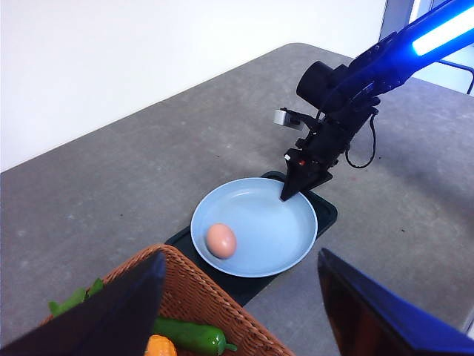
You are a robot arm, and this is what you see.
Question: How broad is the egg at [220, 240]? Round it.
Answer: around 5 cm

Question: The basket at [193, 290] or the plate at [274, 223]: which one is nearer the camera?
Answer: the basket

